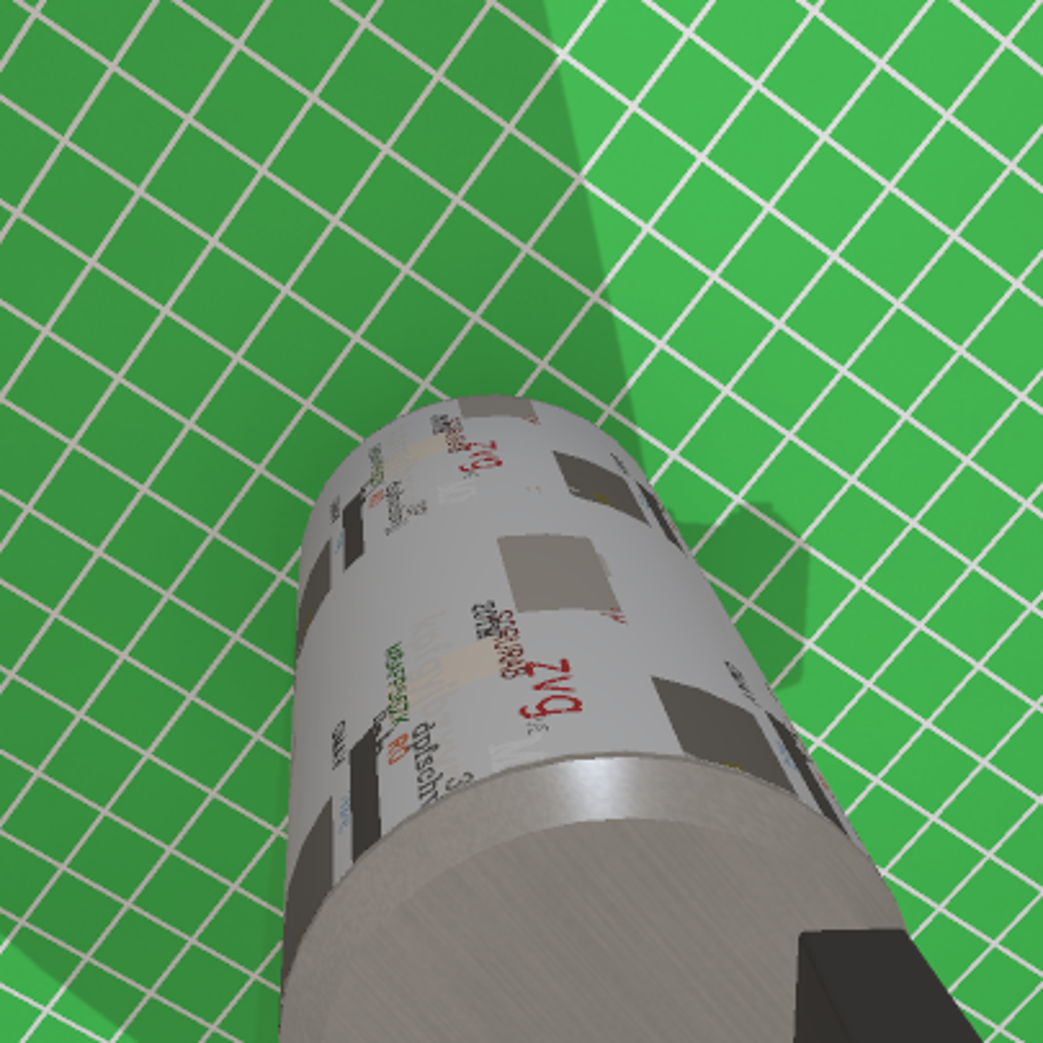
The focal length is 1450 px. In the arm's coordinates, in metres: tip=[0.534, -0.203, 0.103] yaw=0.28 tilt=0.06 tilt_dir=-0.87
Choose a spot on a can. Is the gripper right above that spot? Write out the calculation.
Can: at (539, 761)
Going straight down, the gripper lands at: (355, 437)
Offset right in the picture ≈ 0.016 m
Offset up in the picture ≈ 0.008 m (measured parallel to the ground, though from here the point appears below the landing spot)
Picture right, in the arm's axes = (cos(yaw), sin(yaw)) = (cos(0.28), sin(0.28)) = (0.961, 0.276)
Picture up, in the arm's axes = (-sin(yaw), cos(yaw)) = (-0.276, 0.961)
Move = offset right × picture right + offset up × picture up = 0.016 × (0.961, 0.276) + 0.008 × (-0.276, 0.961) = (0.013, 0.012) m
Goal = tip + move = (0.534, -0.203) + (0.013, 0.012) = (0.547, -0.191) m
Length of the move = √(0.013² + 0.012²) = 0.018 m
Lined up (within 0.02 m)? 0.018 < 0.02, so yes
